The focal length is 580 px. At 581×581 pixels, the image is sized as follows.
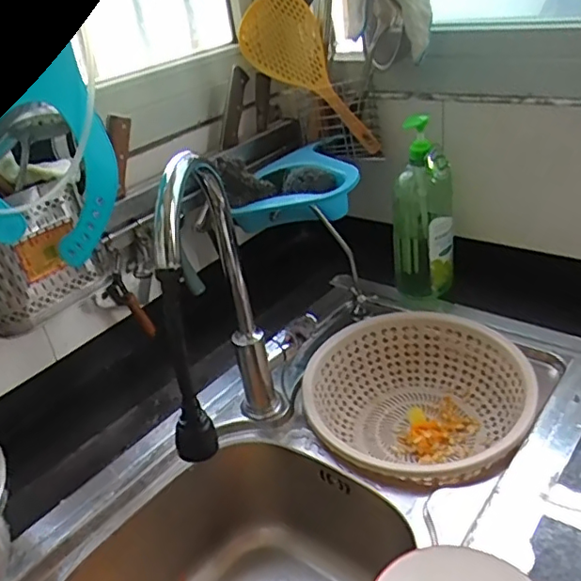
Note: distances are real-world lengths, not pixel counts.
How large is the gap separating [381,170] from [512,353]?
16.01 inches

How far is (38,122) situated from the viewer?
26.16 inches

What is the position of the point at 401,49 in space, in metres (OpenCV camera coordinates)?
(0.188, -0.406, 0.973)

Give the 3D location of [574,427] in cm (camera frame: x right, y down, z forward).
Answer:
(34.8, 16.7, 72.0)

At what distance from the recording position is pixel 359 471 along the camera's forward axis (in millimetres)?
709

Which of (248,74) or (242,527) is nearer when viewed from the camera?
(242,527)

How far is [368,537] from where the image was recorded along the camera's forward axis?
771 mm

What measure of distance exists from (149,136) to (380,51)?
0.44 metres

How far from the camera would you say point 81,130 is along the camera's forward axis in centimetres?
61.5

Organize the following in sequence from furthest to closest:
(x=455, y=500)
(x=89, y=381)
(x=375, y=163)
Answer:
(x=375, y=163)
(x=89, y=381)
(x=455, y=500)

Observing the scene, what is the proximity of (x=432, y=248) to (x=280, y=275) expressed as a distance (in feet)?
1.95

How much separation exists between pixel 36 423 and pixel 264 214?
47.7cm

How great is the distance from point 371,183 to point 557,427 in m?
0.55

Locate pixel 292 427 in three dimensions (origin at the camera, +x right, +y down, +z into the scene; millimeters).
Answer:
(3, 190, 812)

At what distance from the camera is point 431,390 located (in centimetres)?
93.9

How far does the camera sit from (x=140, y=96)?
101.6 centimetres

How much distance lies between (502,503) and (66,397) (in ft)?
2.13

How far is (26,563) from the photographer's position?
662 millimetres

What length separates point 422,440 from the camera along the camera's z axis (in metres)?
0.82

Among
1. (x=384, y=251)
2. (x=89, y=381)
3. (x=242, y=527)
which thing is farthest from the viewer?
(x=384, y=251)

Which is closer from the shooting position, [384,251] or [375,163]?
[375,163]

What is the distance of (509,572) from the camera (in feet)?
1.60
